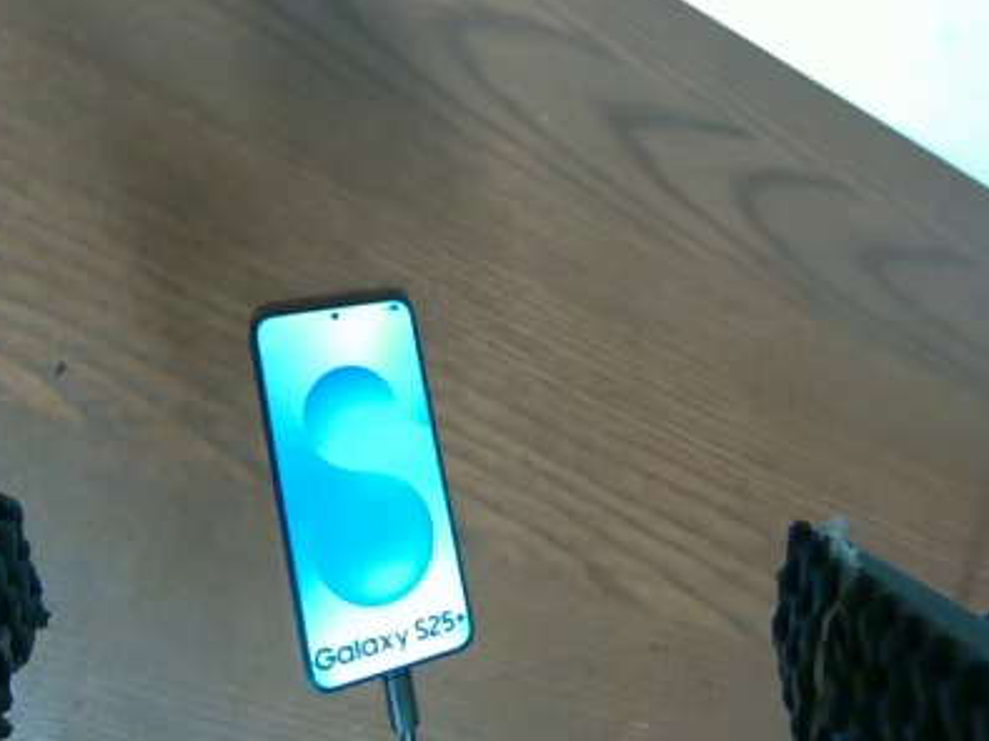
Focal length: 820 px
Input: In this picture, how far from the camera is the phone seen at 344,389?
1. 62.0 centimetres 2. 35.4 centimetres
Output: 2. 35.4 centimetres
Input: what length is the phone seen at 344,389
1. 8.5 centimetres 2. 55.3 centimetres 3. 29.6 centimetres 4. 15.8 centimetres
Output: 4. 15.8 centimetres
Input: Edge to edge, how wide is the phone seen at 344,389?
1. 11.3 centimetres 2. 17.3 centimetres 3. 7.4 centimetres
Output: 3. 7.4 centimetres
